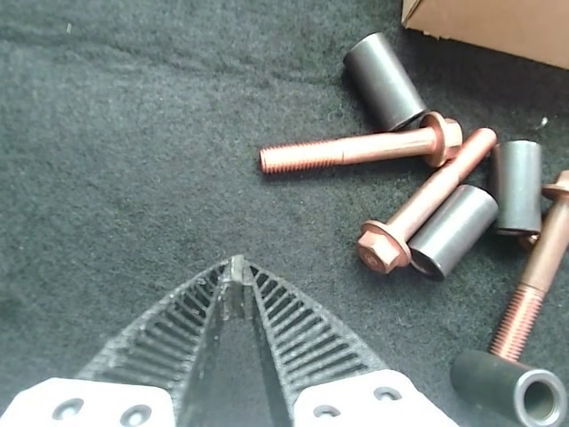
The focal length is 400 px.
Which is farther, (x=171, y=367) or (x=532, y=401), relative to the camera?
(x=532, y=401)

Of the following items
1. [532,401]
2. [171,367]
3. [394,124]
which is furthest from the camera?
[394,124]

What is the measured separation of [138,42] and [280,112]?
0.059 meters

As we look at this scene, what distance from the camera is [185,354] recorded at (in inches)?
3.46

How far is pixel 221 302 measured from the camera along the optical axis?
0.369 feet

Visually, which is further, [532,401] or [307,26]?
[307,26]

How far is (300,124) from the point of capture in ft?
0.515

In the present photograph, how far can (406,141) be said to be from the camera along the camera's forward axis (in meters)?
0.152

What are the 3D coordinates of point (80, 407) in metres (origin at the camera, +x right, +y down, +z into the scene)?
(-0.034, 0.035, 0.071)

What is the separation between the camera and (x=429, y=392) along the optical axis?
0.482 feet

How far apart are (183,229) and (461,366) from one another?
111mm

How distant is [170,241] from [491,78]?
0.494 feet

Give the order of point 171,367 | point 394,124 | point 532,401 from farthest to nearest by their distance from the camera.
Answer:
point 394,124 > point 532,401 > point 171,367

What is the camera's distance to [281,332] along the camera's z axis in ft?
0.315

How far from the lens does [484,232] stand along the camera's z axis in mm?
162

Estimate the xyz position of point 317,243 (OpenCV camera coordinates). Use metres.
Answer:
(0.015, 0.013, 0.150)

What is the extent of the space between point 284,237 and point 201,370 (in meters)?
0.065

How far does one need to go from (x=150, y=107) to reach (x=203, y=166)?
2.9cm

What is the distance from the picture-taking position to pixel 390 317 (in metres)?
0.150

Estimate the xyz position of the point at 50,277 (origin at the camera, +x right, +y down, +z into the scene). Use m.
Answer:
(-0.074, 0.023, 0.133)

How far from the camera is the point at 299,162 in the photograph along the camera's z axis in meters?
0.147

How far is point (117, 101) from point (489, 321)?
16.2 centimetres
